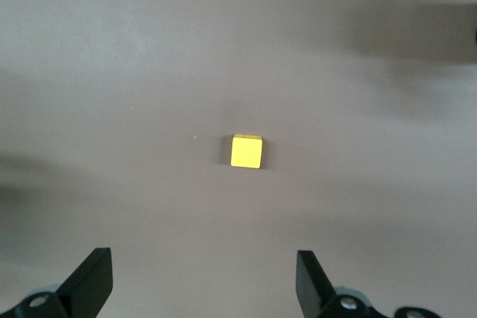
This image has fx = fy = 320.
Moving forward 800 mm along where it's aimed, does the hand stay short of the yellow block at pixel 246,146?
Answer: No
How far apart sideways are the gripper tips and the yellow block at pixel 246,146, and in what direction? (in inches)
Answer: From here, 1.8 in right.
